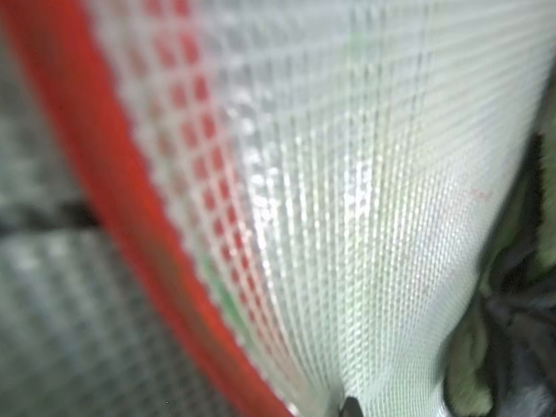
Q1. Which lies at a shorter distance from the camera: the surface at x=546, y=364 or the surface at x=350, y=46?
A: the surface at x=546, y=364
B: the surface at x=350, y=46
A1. B

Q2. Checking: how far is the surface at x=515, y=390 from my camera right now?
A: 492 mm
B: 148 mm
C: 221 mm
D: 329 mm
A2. B

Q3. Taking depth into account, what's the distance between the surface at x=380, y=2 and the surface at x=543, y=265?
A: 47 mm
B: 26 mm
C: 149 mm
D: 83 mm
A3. C

